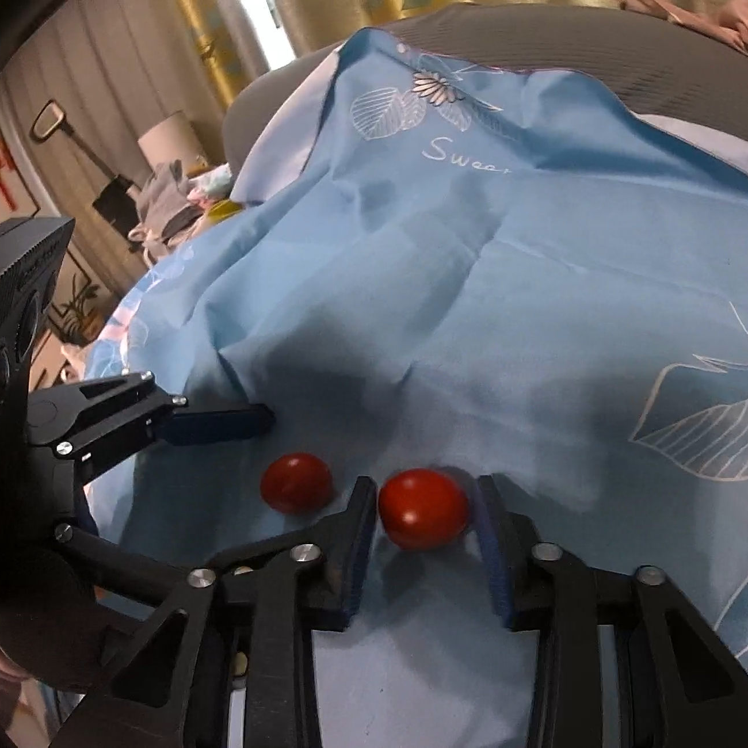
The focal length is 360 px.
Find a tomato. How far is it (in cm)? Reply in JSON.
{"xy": [423, 507], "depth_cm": 10.4}
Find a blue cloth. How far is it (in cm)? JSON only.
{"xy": [602, 320], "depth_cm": 13.9}
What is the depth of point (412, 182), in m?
0.281
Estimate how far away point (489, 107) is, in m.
0.231
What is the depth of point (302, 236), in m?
0.270
